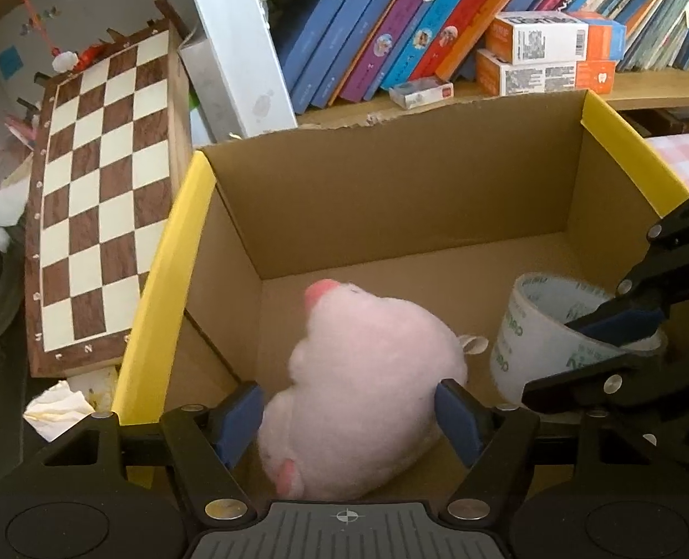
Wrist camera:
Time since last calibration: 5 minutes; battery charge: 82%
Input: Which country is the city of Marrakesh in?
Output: Marrakesh is in Morocco.
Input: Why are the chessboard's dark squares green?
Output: The chessboard's dark squares are actually brown, not green.
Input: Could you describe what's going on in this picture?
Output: A black gripper with blue pads is reaching into an open cardboard box, with its fingers on either side of a pink plush toy. A roll of tape is also in the box, near a second black gripper. Behind the box are a chessboard and a shelf with colourful books and small boxes.
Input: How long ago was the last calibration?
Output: The last calibration was 5 minutes ago.
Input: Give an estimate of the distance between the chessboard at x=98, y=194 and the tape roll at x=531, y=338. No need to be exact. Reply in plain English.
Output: The 3D distance between the chessboard at x=98, y=194 and the tape roll at x=531, y=338 comes to 0.29 metres.
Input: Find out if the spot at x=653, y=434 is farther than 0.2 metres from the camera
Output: no
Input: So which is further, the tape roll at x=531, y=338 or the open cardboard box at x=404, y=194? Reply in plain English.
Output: Of the tape roll at x=531, y=338 and the open cardboard box at x=404, y=194, the one sitting further away is the open cardboard box.
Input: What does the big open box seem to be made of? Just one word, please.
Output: Cardboard
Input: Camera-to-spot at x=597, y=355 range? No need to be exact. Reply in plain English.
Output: In this image, the depth of the spot at x=597, y=355 is roughly 0.13 metres.
